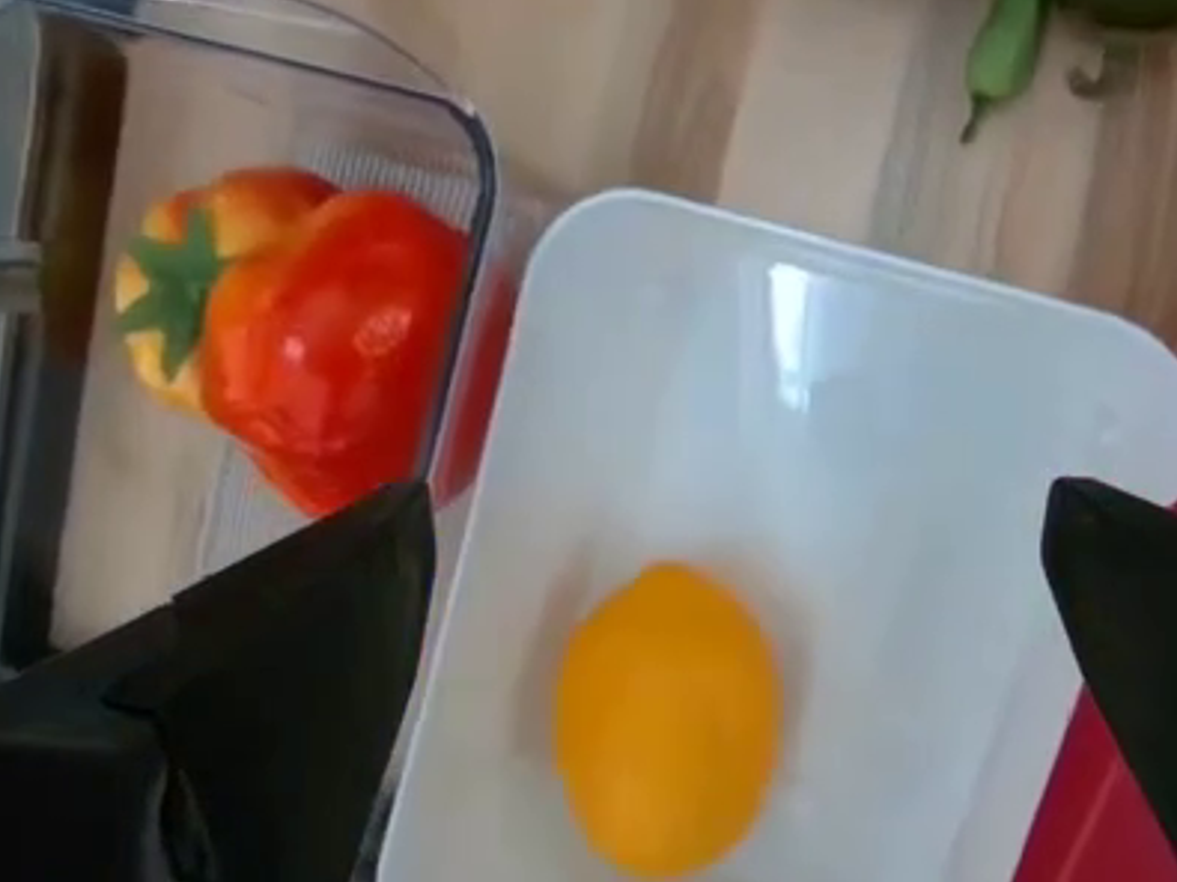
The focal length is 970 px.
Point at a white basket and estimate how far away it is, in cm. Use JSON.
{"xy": [940, 412], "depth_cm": 25.8}
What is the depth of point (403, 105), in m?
0.201
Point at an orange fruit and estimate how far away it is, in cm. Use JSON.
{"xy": [665, 713], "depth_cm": 23.5}
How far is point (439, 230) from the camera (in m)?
0.219
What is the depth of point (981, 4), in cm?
25.3
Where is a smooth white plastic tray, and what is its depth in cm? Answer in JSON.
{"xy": [880, 502], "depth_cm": 26.6}
